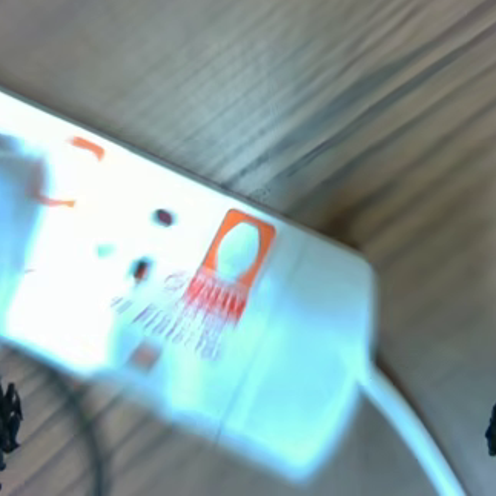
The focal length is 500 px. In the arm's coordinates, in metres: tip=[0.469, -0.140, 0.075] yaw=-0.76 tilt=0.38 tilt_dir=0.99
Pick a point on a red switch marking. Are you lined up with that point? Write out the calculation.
Red switch marking: pixel (232, 263)
Going straight down, the gripper lands at: (279, 321)
Gap right in the picture: about -0.015 m
Gap up in the picture: about 0.017 m
Picture right, in the arm's axes = (cos(yaw), sin(yaw)) = (cos(-0.76), sin(-0.76)) = (0.725, -0.689)
Picture up, in the arm's axes = (-sin(yaw), cos(yaw)) = (0.689, 0.725)
Move = gap right * picture right + gap up * picture up = -0.015 * (0.725, -0.689) + 0.017 * (0.689, 0.725) = (0.001, 0.023) m
Goal = tip + move = (0.469, -0.140) + (0.001, 0.023) = (0.470, -0.117) m
Length of the move = sqrt(0.001^2 + 0.023^2) = 0.023 m
Lined up (within 0.02 m)? 0.023 >= 0.02, so no
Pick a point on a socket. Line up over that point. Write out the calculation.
Socket: pixel (111, 275)
Going straight down, the gripper lands at: (279, 321)
Gap right in the picture: about -0.053 m
Gap up in the picture: about 0.013 m
Picture right, in the arm's axes = (cos(yaw), sin(yaw)) = (cos(-0.76), sin(-0.76)) = (0.725, -0.689)
Picture up, in the arm's axes = (-sin(yaw), cos(yaw)) = (0.689, 0.725)
Move = gap right * picture right + gap up * picture up = -0.053 * (0.725, -0.689) + 0.013 * (0.689, 0.725) = (-0.029, 0.046) m
Goal = tip + move = (0.469, -0.140) + (-0.029, 0.046) = (0.440, -0.094) m
Length of the move = sqrt((-0.029)^2 + 0.046^2) = 0.054 m
Lined up to begin with (within 0.02 m)? 0.054 >= 0.02, so no
